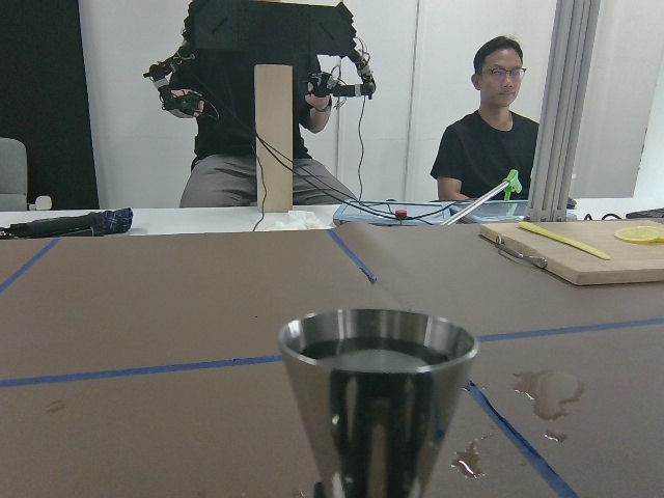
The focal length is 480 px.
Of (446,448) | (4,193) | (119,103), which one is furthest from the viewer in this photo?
(119,103)

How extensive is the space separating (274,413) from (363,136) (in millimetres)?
2531

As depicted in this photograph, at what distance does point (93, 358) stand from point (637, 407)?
0.408 m

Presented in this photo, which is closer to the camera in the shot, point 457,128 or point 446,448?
point 446,448

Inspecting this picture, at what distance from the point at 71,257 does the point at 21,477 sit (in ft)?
1.347

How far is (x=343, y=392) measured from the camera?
0.151 meters

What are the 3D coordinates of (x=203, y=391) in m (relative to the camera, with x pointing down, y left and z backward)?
(0.100, 0.092, -0.345)

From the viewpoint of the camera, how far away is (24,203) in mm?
2121

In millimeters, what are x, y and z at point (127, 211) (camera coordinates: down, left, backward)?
(-96, 485, -1139)

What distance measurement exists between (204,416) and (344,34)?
46.84 inches

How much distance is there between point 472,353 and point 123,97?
8.302ft

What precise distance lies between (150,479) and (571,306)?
16.98 inches

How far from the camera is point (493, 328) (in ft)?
1.487

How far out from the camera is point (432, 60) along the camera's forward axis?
268.8 cm

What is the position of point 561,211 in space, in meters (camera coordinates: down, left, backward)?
(-0.072, -0.405, -0.853)

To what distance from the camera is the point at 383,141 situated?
2762 mm

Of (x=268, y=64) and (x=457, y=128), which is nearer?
(x=268, y=64)

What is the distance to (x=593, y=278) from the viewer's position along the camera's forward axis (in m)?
0.564

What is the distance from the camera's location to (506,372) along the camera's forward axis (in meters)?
0.379

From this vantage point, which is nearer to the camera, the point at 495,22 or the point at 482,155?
the point at 482,155

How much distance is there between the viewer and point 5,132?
7.010ft

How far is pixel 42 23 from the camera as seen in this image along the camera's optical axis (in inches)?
81.57

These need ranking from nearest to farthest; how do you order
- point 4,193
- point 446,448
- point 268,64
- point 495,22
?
point 446,448
point 268,64
point 4,193
point 495,22
